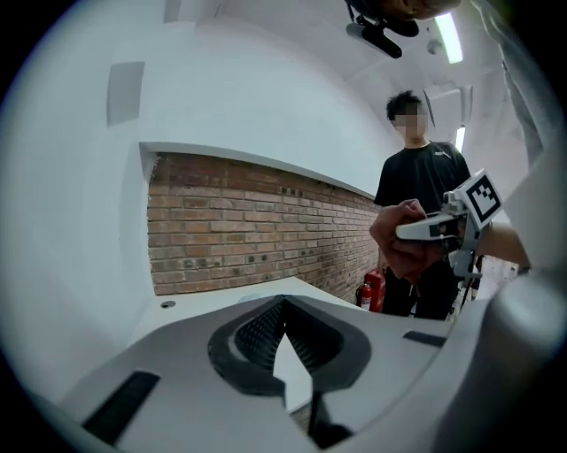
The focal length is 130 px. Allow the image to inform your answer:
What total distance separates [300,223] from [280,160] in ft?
1.446

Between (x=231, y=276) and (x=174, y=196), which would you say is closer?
(x=174, y=196)

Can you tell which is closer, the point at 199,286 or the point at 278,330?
the point at 278,330

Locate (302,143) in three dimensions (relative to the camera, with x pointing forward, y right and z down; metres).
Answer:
(0.759, 0.130, -0.532)

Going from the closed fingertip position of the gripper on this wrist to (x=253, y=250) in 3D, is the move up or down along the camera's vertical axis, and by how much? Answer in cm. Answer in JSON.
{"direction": "down", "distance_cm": 7.7}

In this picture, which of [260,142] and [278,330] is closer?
[278,330]

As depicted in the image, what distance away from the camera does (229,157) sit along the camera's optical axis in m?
0.605

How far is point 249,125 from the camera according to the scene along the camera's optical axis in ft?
1.903

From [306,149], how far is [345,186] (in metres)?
0.504

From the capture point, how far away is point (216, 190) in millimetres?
649

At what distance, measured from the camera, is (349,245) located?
124.7 centimetres

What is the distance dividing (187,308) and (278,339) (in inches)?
22.81

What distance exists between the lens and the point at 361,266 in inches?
54.88

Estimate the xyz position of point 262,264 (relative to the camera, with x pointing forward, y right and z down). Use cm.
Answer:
(77.5, -11.4, 22.0)

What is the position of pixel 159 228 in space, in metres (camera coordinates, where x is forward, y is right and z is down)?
(0.504, -0.581, 0.003)

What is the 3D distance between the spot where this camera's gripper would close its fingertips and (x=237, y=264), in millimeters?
658

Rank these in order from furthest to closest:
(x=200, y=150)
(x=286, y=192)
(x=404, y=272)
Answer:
(x=286, y=192) > (x=200, y=150) > (x=404, y=272)

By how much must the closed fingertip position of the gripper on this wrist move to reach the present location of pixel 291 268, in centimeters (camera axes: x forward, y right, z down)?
(77.2, 5.9, 22.1)

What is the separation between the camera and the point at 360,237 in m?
1.367

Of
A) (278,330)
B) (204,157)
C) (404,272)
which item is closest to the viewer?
(278,330)

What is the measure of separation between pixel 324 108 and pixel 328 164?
591 mm

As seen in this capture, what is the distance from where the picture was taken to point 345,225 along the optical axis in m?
1.219

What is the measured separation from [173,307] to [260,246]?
53.1 centimetres

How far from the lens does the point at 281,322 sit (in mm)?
97

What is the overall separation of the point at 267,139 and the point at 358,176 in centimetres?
92.6

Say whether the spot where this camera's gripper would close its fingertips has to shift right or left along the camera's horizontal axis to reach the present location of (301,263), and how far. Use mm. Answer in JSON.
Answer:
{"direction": "right", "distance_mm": 132}

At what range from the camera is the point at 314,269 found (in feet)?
3.268
